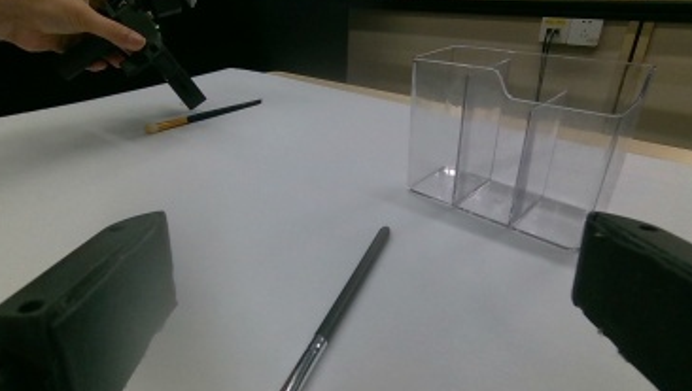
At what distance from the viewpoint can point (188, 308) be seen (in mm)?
212

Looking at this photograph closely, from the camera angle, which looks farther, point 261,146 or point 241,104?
point 241,104

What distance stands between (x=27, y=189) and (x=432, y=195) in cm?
33.4

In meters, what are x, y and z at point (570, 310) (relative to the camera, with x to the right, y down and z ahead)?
(0.111, 0.057, 0.206)

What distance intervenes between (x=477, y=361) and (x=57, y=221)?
295 millimetres

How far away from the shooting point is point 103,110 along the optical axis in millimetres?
540

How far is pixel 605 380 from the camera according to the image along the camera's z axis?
0.171 meters

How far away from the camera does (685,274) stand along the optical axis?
66mm

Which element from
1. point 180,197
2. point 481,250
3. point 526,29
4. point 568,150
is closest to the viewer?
point 568,150

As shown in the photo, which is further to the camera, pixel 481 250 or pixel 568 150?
pixel 481 250

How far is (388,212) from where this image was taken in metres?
0.294

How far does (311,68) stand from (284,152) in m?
1.057

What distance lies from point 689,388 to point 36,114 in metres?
0.672

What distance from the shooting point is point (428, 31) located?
1.637 m

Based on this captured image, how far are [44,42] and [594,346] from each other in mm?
502

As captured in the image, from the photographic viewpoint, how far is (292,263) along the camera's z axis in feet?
0.804

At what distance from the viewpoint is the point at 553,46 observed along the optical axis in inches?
53.70

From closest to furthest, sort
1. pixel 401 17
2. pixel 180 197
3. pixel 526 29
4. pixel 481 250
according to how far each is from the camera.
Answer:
pixel 481 250 < pixel 180 197 < pixel 526 29 < pixel 401 17

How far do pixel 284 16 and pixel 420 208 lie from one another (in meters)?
1.091

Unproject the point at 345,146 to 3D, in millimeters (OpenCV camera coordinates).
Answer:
(-1, -48, 407)

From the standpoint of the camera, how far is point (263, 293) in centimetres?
22.2

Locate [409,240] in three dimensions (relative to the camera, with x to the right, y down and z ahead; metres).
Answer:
(0.040, 0.029, 0.264)

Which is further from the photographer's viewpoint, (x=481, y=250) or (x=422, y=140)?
(x=422, y=140)
